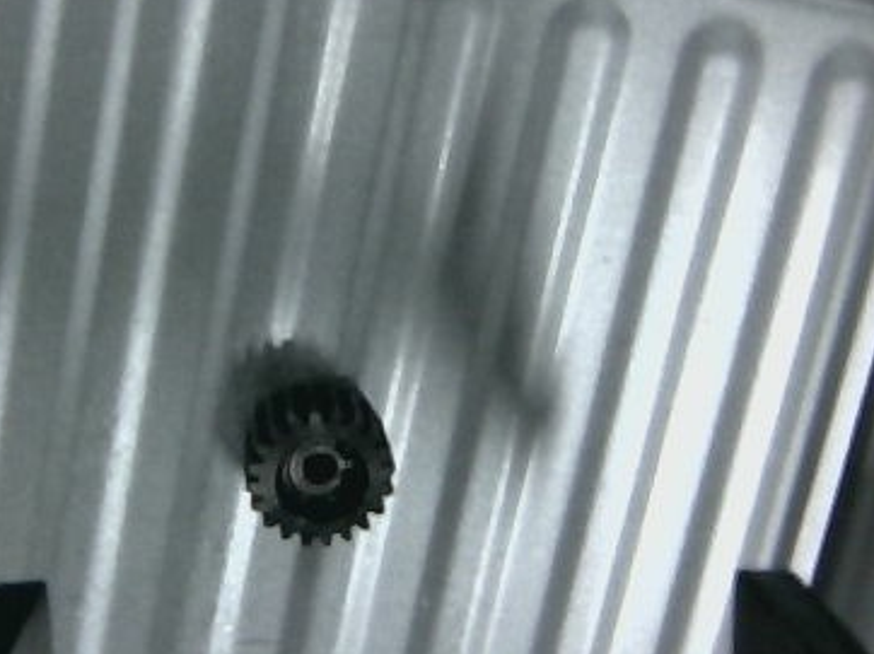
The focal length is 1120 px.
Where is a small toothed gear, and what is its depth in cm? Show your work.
Location: (315, 445)
Opposite edges: (319, 360), (319, 541)
Apparent size = 541 − 360 = 181 px
Actual size ≈ 2.6 cm
Distance from the camera = focal length × actual size / apparent size = 1120 × 2.6 / 181 = 16.1 cm
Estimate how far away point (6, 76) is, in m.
0.16
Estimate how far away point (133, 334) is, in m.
0.17
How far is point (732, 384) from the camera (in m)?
0.18
